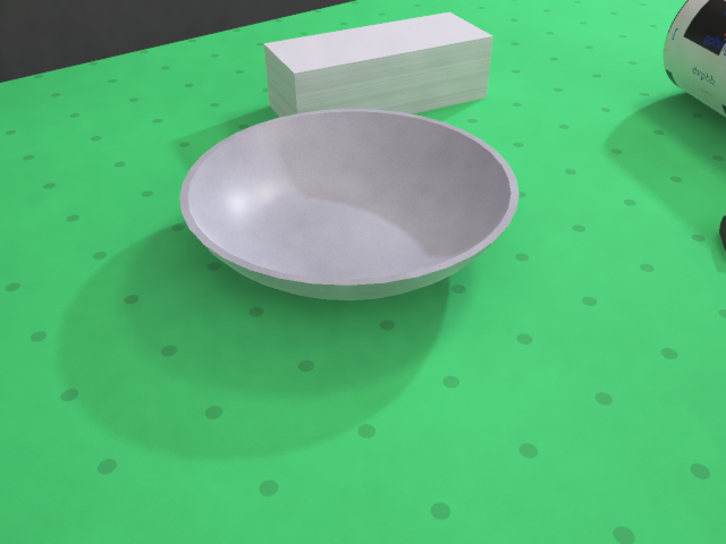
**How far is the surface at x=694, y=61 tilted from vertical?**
approximately 4°

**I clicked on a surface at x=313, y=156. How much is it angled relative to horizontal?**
approximately 43°

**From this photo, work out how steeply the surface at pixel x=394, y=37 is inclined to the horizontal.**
approximately 0°

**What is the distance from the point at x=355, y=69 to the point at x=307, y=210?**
approximately 95 millimeters

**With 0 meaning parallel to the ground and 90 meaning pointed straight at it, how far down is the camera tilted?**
approximately 38°

